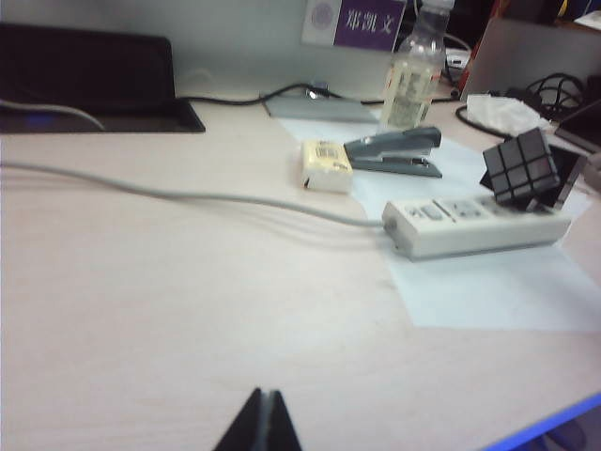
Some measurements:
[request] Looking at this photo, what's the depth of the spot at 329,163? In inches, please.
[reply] ~18.4in.
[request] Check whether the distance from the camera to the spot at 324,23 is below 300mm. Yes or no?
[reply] No.
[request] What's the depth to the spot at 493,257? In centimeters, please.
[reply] ~42.0cm.
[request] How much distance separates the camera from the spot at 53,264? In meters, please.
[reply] ~0.311m.
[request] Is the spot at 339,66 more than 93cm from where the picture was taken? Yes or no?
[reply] No.
